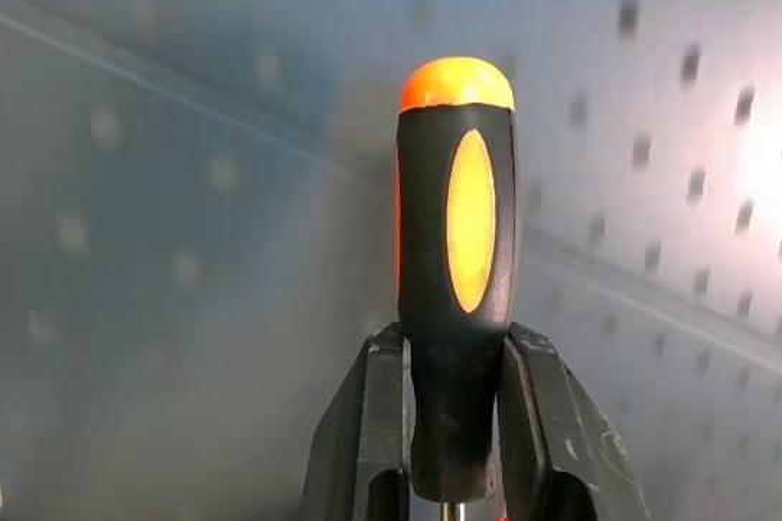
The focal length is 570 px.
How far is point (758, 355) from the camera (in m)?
0.213
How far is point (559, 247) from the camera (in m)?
0.164
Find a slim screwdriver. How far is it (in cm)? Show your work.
Location: (453, 251)
Opposite edges: (399, 301), (510, 300)
Apparent span = sqrt((510 - 399)^2 + (301 - 300)^2) = 111 px
Actual span ≈ 2.2 cm
Depth = focal length * actual span / apparent span = 570 * 2.2 / 111 = 11.3 cm
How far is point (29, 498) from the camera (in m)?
0.146
